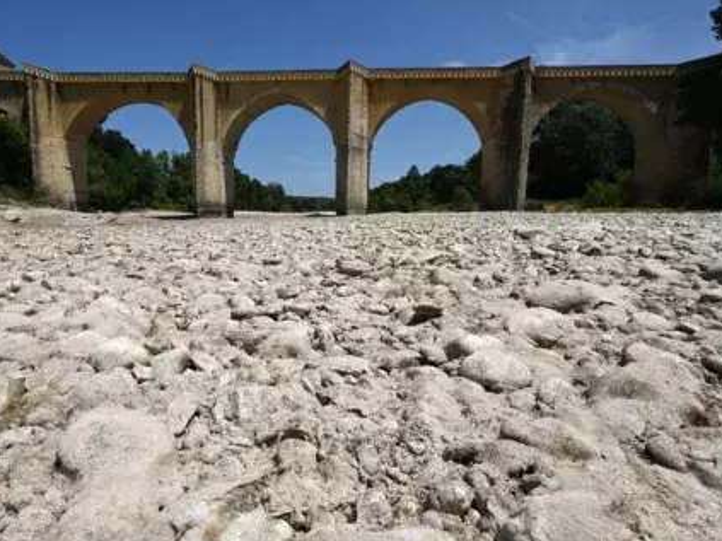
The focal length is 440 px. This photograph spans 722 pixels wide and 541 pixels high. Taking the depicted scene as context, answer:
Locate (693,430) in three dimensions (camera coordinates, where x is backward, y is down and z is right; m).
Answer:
(-1.46, 0.50, 1.02)

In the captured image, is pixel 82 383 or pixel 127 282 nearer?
pixel 82 383

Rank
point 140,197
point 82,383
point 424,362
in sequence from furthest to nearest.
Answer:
1. point 140,197
2. point 424,362
3. point 82,383

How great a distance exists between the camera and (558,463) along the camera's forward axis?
129 centimetres

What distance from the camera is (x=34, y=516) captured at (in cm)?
101

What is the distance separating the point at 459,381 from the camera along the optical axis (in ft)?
5.61

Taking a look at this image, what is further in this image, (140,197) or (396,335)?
(140,197)

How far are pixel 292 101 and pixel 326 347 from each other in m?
16.1

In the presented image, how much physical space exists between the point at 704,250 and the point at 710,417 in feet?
9.01

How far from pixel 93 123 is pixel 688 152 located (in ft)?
72.1

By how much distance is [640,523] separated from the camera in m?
1.07

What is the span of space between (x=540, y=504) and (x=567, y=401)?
0.61 m

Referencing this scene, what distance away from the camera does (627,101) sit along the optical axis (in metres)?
16.5

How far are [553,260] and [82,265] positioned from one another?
12.6 ft

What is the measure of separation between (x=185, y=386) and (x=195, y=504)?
0.67m

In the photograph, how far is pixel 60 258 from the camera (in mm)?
3995

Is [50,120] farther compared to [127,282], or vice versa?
[50,120]

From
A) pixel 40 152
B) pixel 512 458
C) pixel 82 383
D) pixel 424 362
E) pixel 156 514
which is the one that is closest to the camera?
pixel 156 514

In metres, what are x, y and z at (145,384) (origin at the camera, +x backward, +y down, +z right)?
(-1.63, 0.45, -0.84)

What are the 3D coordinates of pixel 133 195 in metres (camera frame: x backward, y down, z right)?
(-30.35, -5.43, -16.48)

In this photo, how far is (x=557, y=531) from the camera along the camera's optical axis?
1.01m

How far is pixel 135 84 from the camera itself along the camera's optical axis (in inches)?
633

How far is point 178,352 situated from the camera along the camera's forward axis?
5.95 ft
